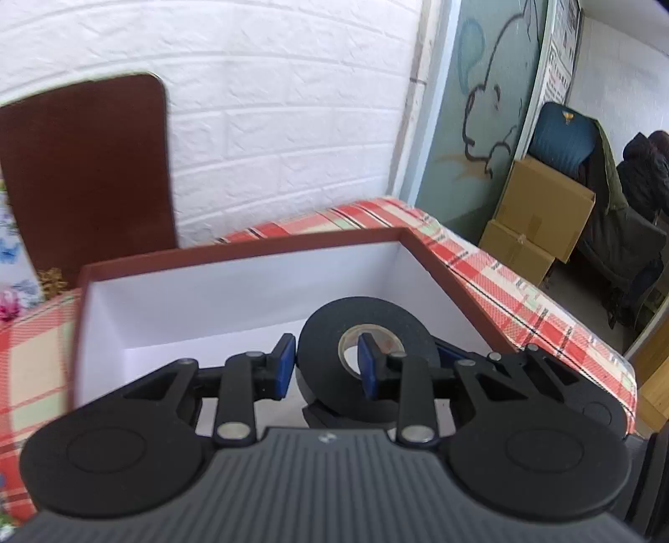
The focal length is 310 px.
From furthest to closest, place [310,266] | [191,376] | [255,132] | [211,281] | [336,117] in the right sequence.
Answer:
[336,117] → [255,132] → [310,266] → [211,281] → [191,376]

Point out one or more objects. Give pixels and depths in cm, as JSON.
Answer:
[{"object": "open brown box", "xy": [234, 250], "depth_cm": 23.7}]

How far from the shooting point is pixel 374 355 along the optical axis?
0.112 m

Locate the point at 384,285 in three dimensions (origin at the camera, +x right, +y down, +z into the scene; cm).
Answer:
(6.4, 1.4, 33.2)

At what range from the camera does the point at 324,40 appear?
1.287ft

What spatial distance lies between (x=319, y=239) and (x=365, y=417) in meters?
0.171

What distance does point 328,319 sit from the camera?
0.152 m

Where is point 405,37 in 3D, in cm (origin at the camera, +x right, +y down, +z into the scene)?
(16.4, -47.8, 49.1)

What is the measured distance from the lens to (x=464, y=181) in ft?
3.209

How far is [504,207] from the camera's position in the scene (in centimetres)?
120.0

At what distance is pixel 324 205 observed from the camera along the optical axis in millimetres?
599

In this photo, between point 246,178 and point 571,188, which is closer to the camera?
point 246,178

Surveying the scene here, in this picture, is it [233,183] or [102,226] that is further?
[233,183]

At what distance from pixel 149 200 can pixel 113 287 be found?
0.557 ft

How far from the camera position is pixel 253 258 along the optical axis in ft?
0.811

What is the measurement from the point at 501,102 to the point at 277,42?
93.7 centimetres

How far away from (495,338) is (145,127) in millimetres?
401

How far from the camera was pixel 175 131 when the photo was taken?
0.332 metres
